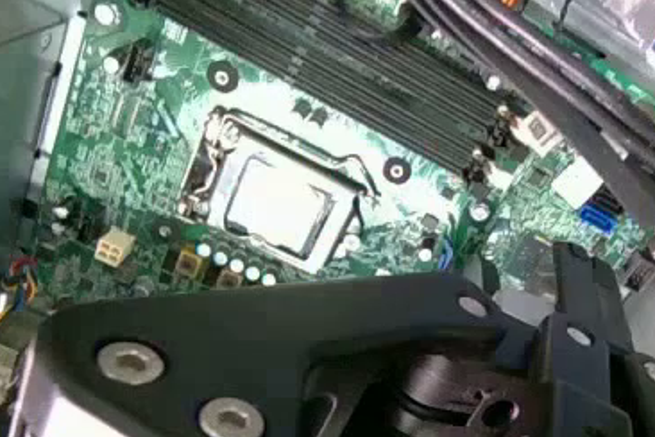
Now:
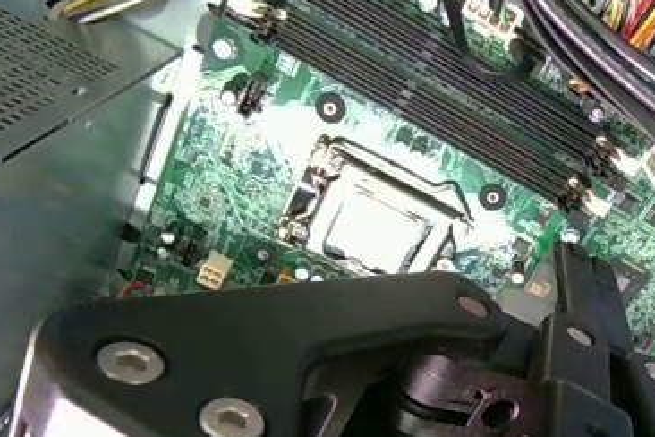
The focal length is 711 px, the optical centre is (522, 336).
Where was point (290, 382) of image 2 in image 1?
on the gripper
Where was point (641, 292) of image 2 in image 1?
hidden
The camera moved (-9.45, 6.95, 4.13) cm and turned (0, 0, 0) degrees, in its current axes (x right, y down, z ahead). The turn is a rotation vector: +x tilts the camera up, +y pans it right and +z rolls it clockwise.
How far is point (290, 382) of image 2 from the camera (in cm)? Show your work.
Match in image 1: it moves with the camera, so can't triangulate
Depth by eye ≈ 8.2 cm
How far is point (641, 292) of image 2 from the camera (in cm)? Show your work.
Match in image 1: hidden, so can't triangulate
Depth by eye ≈ 33.5 cm
